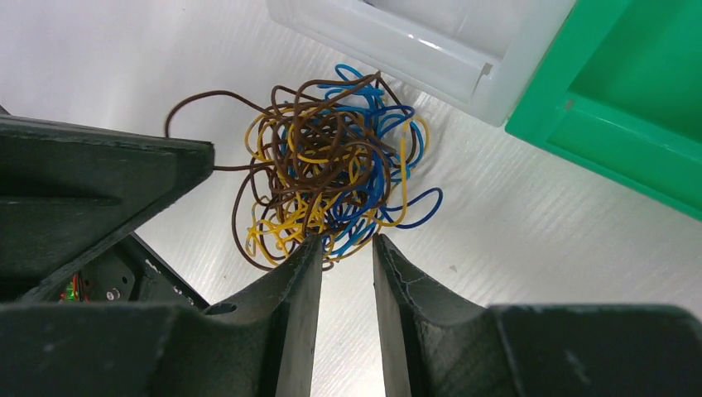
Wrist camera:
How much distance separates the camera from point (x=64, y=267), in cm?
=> 12.9
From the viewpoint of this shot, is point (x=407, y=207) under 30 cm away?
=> yes
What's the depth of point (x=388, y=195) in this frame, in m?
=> 0.182
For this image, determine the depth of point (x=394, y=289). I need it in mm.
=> 86
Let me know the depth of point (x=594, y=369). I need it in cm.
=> 3.0
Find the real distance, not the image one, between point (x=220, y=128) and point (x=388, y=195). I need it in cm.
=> 12.9
